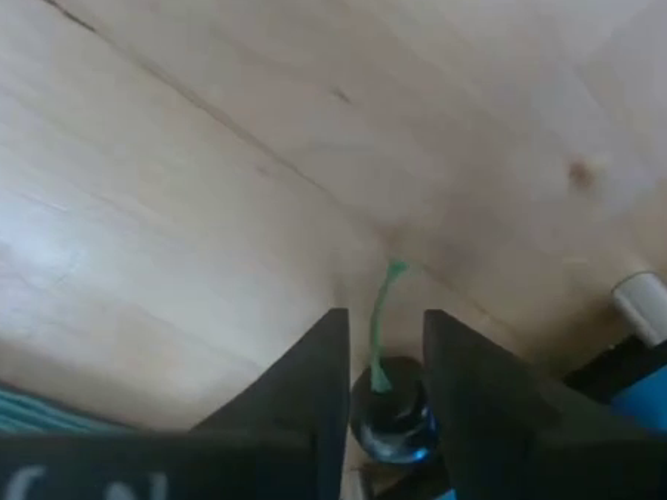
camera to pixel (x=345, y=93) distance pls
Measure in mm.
84 mm

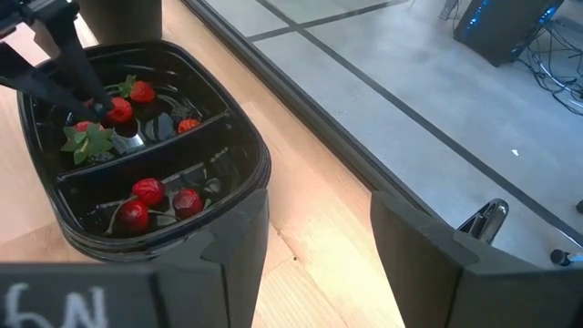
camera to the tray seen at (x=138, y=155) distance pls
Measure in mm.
238 mm

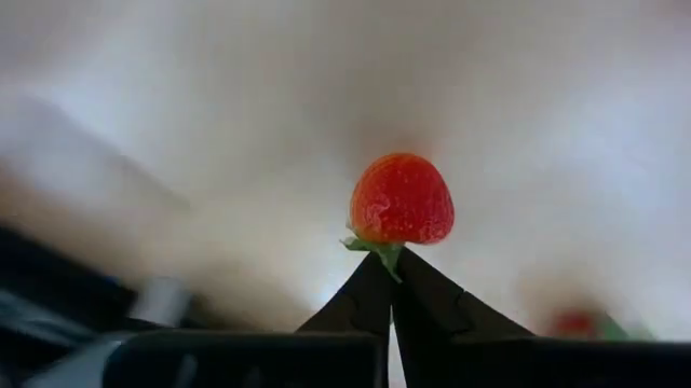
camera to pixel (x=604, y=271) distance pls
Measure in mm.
131 mm

